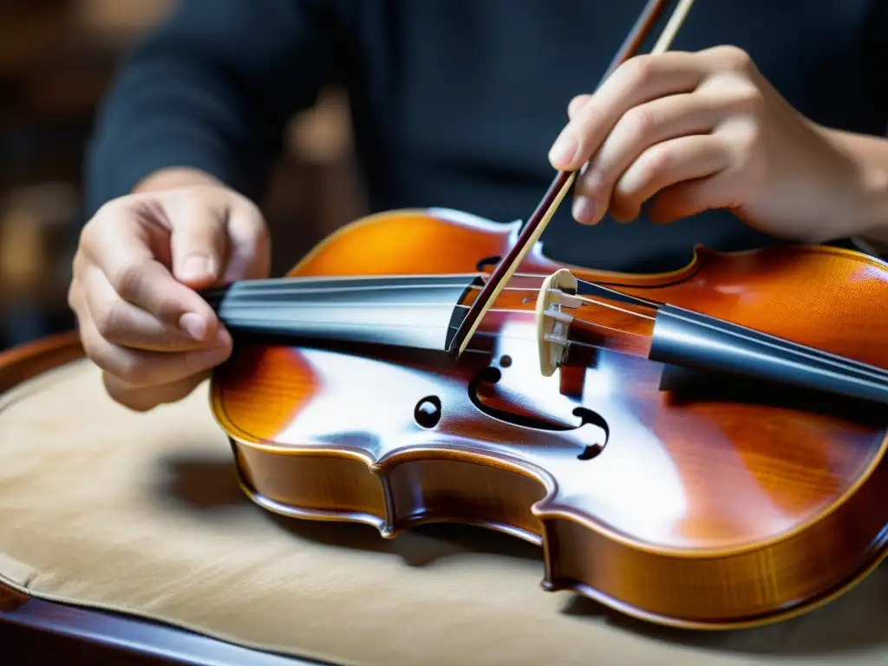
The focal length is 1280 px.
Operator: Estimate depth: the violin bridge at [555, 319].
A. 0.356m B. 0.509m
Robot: B.
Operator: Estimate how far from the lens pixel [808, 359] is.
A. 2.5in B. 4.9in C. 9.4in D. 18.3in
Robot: D.
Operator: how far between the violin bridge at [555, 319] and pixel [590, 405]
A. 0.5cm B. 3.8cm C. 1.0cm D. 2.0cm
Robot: B.
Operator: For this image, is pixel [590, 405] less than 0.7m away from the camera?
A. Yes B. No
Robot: A.
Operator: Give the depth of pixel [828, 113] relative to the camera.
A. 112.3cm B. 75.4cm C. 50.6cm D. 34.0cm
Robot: B.
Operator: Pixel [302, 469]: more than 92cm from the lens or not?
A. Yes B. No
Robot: B.
